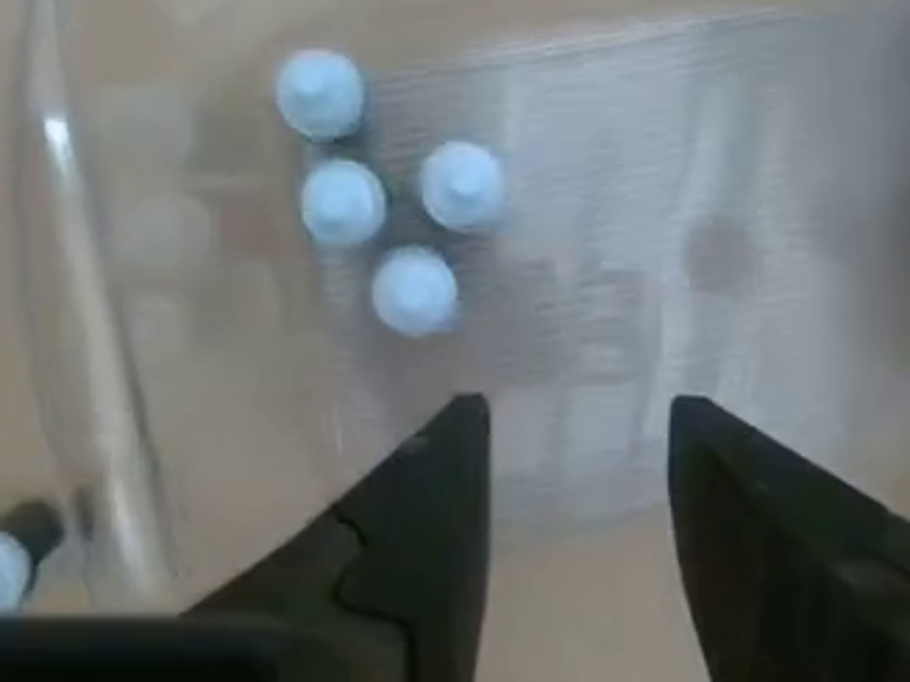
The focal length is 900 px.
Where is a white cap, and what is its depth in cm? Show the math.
Location: (413, 282)
Edge pixels: (371, 292), (457, 292)
Apparent size = 457 − 371 = 86 px
Actual size ≈ 1.8 cm
Distance from the camera = focal length × actual size ÷ apparent size = 900 × 1.8 ÷ 86 = 18.8 cm
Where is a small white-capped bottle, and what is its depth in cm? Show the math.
Location: (343, 190)
Edge pixels: (343, 160), (343, 246)
Apparent size = 246 − 160 = 86 px
Actual size ≈ 1.7 cm
Distance from the camera = focal length × actual size ÷ apparent size = 900 × 1.7 ÷ 86 = 17.8 cm
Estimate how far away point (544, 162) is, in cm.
22.1
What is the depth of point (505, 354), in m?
0.224
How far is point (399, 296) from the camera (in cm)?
18.2
